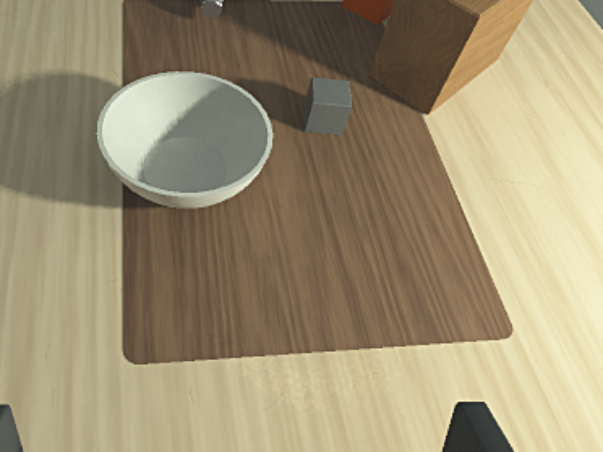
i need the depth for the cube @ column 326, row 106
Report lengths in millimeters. 365
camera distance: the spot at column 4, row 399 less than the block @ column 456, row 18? Yep
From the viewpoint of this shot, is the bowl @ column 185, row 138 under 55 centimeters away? Yep
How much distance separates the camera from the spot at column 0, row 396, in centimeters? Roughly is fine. 23
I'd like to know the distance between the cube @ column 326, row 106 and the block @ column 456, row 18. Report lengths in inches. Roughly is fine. 4
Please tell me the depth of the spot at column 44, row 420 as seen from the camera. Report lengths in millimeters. 230
